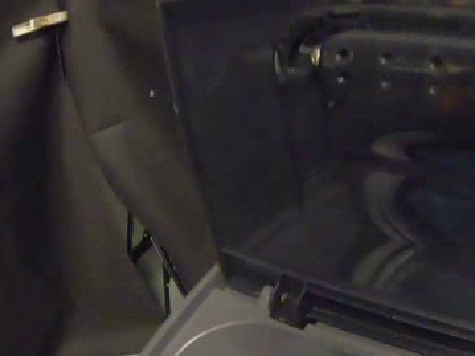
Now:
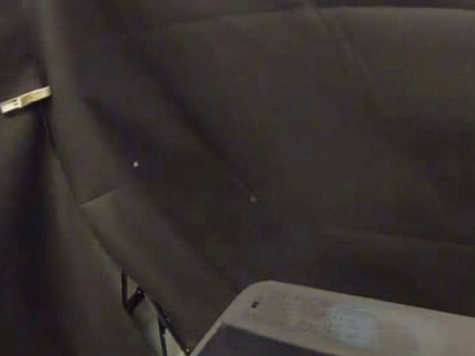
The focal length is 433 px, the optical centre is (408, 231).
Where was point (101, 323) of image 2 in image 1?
[101, 269]
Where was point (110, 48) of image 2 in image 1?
out of view
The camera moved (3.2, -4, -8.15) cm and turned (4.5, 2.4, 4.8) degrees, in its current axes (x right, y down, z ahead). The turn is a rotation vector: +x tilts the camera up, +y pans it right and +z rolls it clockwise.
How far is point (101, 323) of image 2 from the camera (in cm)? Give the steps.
Same point in image 1: (101, 269)
Lens distortion: too large to triangulate
Estimated depth ≈ 91.5 cm
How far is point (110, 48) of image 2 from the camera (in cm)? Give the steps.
Same point in image 1: out of view, so can't triangulate
Estimated depth ≈ 54.6 cm
